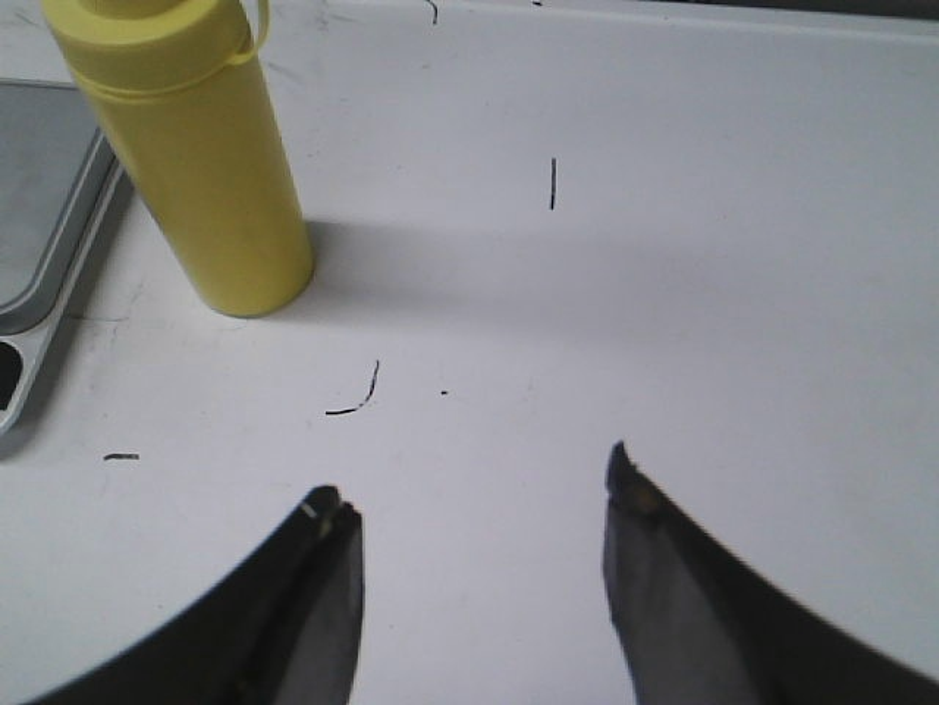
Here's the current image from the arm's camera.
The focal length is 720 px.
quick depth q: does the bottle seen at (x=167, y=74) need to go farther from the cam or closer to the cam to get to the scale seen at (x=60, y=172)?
farther
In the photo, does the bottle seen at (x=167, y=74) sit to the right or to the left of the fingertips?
left
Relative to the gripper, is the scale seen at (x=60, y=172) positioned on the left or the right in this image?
left
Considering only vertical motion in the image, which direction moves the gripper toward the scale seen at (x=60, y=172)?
up
